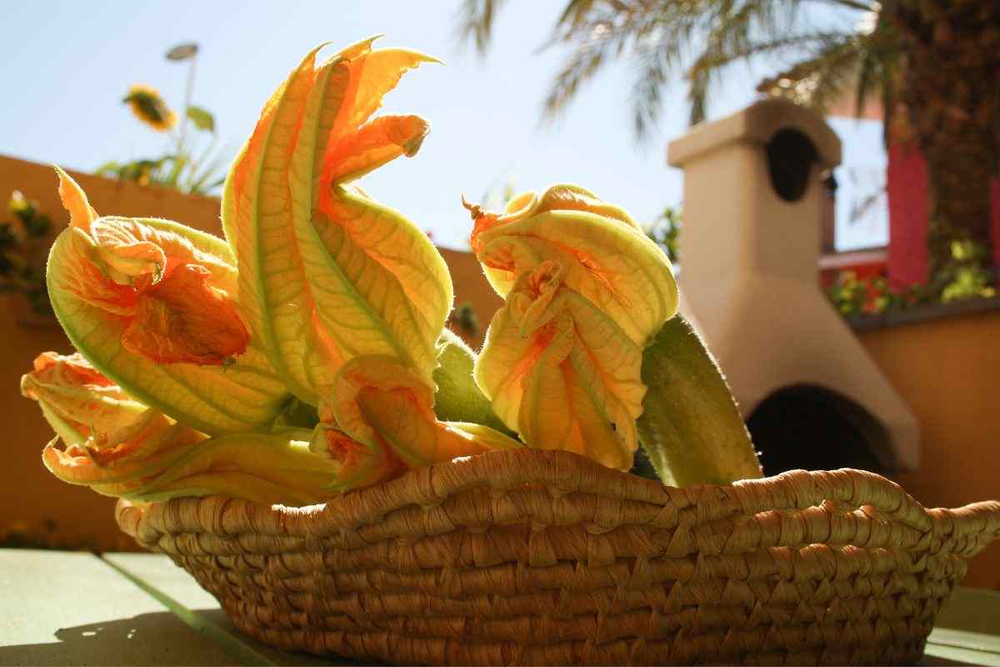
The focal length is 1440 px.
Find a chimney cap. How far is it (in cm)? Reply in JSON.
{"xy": [757, 131], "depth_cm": 425.3}
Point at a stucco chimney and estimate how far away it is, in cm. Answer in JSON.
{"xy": [773, 266], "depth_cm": 434.8}
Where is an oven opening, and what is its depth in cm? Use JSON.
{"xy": [817, 432], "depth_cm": 453.1}
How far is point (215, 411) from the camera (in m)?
1.979
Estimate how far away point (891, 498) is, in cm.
193.9
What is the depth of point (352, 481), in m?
1.905
